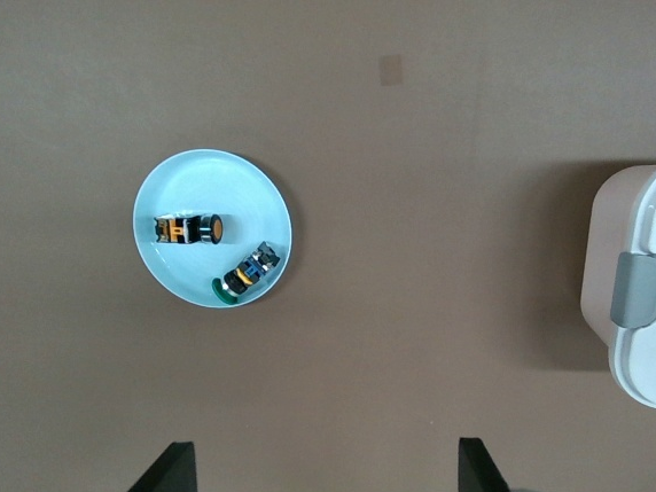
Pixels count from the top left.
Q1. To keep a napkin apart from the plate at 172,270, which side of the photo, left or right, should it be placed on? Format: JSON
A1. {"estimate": "right"}

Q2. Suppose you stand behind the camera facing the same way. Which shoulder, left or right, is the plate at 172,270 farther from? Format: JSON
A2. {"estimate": "right"}

